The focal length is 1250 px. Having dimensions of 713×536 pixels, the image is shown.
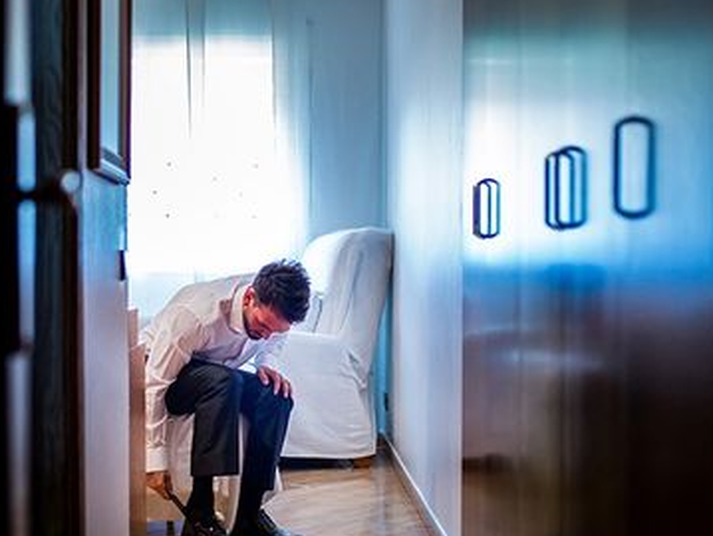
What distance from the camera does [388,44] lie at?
606 cm

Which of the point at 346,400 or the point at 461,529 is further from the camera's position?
the point at 346,400

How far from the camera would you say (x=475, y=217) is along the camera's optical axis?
8.96ft

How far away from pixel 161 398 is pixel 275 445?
1.28 ft

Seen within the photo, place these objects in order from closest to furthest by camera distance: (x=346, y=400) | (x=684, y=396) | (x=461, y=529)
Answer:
(x=684, y=396) → (x=461, y=529) → (x=346, y=400)

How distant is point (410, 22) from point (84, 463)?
3010 millimetres

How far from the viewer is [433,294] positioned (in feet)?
13.4

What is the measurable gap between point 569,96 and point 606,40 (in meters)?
0.22

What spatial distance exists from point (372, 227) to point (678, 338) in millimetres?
4780

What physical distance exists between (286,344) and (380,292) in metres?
0.55

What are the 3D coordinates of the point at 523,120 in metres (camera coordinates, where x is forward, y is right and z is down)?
(2.26, 0.29, -0.26)

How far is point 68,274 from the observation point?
2224mm

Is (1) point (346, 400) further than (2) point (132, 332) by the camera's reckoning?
Yes

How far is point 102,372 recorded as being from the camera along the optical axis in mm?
2704

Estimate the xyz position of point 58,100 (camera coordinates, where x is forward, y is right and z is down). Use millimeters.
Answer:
(2238, -537, -304)

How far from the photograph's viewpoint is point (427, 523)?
13.3 feet

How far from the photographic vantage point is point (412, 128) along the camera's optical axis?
4897 mm

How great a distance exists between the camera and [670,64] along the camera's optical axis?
1.40 meters

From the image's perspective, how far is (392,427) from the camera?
5.66 meters

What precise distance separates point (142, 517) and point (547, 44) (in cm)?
194

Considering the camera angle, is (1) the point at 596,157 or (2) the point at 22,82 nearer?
(2) the point at 22,82

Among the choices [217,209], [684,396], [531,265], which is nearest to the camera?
[684,396]

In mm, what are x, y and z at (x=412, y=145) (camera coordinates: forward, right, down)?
(4904, 214, -473)
